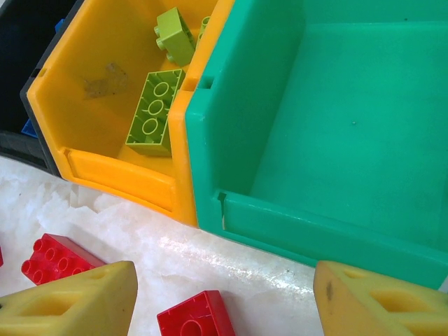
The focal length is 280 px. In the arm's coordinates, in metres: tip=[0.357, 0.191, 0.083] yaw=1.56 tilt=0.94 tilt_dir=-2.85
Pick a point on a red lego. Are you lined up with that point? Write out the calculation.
Red lego: at (201, 315)
Spot straight below the gripper: (273, 283)
Gap right in the image ≈ -0.036 m
Gap up in the image ≈ -0.015 m
Image right, in the arm's axes = (cos(yaw), sin(yaw)) = (cos(1.56), sin(1.56)) = (0.011, 1.000)
Image up, in the arm's axes = (-sin(yaw), cos(yaw)) = (-1.000, 0.011)
Move = gap right · image right + gap up · image up = -0.036 · (0.011, 1.000) + (-0.015) · (-1.000, 0.011) = (0.015, -0.036) m
New position = tip + move = (0.357, 0.191) + (0.015, -0.036) = (0.372, 0.155) m
Length of the move = √(0.015² + (-0.036)²) = 0.039 m
Lined up (within 0.02 m)? 0.039 ≥ 0.02, so no
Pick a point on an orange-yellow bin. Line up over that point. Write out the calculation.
Orange-yellow bin: at (109, 35)
Spot straight below the gripper: (273, 283)
Gap right in the image ≈ -0.092 m
Gap up in the image ≈ 0.167 m
Image right, in the arm's axes = (cos(yaw), sin(yaw)) = (cos(1.56), sin(1.56)) = (0.011, 1.000)
Image up, in the arm's axes = (-sin(yaw), cos(yaw)) = (-1.000, 0.011)
Move = gap right · image right + gap up · image up = -0.092 · (0.011, 1.000) + 0.167 · (-1.000, 0.011) = (-0.168, -0.090) m
New position = tip + move = (0.357, 0.191) + (-0.168, -0.090) = (0.189, 0.101) m
Length of the move = √((-0.168)² + (-0.090)²) = 0.191 m
Already lined up (within 0.02 m)? 0.191 ≥ 0.02, so no
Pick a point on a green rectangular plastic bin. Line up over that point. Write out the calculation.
Green rectangular plastic bin: at (318, 111)
Spot straight below the gripper: (273, 283)
Gap right in the image ≈ 0.039 m
Gap up in the image ≈ 0.102 m
Image right, in the arm's axes = (cos(yaw), sin(yaw)) = (cos(1.56), sin(1.56)) = (0.011, 1.000)
Image up, in the arm's axes = (-sin(yaw), cos(yaw)) = (-1.000, 0.011)
Move = gap right · image right + gap up · image up = 0.039 · (0.011, 1.000) + 0.102 · (-1.000, 0.011) = (-0.102, 0.040) m
New position = tip + move = (0.357, 0.191) + (-0.102, 0.040) = (0.255, 0.231) m
Length of the move = √((-0.102)² + 0.040²) = 0.110 m
Already lined up (within 0.02 m)? 0.110 ≥ 0.02, so no
